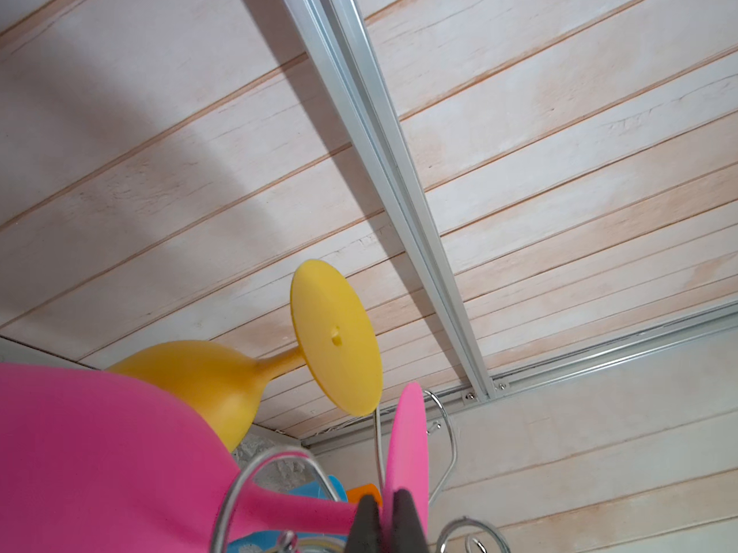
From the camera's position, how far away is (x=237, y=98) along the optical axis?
258 mm

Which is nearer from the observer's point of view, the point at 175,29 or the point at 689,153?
the point at 175,29

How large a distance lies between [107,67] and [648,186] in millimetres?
475

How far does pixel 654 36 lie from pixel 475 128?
13.6 cm

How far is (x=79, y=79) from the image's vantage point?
231 mm

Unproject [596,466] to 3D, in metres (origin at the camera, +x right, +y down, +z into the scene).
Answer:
(0.383, 0.299, 0.622)

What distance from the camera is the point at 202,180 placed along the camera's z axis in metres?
0.30

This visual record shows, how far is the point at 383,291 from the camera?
18.09 inches

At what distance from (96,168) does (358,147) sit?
0.18 metres

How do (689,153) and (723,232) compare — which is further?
(723,232)

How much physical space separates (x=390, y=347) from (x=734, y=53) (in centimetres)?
46.0

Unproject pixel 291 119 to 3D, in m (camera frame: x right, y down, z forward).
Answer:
(-0.053, -0.101, 0.274)

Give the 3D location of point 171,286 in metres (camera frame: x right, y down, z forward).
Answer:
(-0.186, 0.010, 0.376)

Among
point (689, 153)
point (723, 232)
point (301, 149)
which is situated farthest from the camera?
point (723, 232)

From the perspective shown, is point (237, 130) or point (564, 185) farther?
point (564, 185)

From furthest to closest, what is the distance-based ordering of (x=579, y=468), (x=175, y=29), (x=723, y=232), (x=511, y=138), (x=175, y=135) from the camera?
(x=579, y=468)
(x=723, y=232)
(x=511, y=138)
(x=175, y=135)
(x=175, y=29)

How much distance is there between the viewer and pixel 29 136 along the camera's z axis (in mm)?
248

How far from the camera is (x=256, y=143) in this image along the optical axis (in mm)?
283

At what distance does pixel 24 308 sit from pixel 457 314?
41.0cm

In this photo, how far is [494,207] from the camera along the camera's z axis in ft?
1.26

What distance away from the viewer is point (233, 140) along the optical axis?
0.912 feet

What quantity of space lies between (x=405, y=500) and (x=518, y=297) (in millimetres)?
484

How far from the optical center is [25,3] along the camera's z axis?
0.20m
